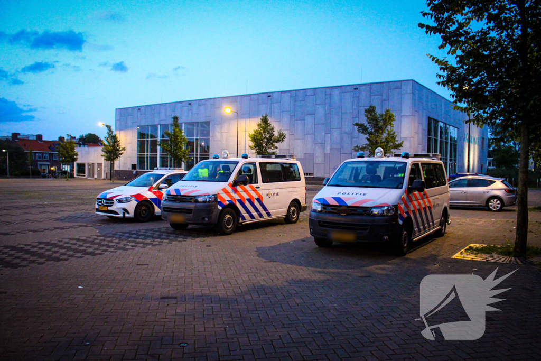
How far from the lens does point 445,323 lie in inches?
181

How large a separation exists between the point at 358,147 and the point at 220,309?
104 ft

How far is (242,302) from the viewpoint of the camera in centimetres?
515

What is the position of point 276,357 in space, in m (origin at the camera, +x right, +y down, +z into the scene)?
(0.06, 1.63, 3.65)

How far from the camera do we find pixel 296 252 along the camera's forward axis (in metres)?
8.34

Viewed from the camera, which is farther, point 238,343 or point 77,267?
point 77,267

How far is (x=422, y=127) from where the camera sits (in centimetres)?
3744

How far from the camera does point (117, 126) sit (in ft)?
184

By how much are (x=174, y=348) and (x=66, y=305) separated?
1.99m

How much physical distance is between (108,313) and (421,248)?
6.81 metres

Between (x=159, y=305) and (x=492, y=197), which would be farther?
(x=492, y=197)

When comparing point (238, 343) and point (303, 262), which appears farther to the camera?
point (303, 262)

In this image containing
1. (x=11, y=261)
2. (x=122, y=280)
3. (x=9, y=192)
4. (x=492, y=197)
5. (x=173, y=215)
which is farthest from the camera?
(x=9, y=192)

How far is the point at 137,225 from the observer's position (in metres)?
12.1

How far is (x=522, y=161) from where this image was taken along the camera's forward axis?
7.99 meters

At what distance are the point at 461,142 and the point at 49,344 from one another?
53748 millimetres

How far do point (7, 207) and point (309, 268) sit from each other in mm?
15063

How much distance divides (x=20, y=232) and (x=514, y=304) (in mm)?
11001

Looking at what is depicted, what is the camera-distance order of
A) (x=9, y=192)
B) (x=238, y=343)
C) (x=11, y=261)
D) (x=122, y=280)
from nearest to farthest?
(x=238, y=343), (x=122, y=280), (x=11, y=261), (x=9, y=192)

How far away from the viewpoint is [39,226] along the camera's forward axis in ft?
37.6

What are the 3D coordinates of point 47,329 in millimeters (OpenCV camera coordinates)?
(-2362, 1571, 4199)

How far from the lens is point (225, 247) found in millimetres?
8875

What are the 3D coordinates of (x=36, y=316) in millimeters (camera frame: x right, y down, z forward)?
(-2676, 1560, 4543)
